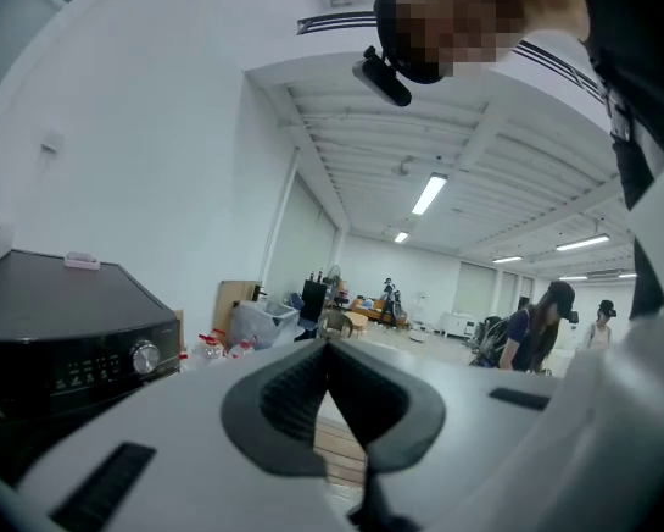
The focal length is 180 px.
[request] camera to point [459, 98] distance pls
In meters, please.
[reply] 0.96 m
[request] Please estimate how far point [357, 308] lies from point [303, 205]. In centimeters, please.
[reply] 355 cm
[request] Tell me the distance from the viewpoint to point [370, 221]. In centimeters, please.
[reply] 491 cm
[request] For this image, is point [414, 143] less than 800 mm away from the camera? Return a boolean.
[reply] false
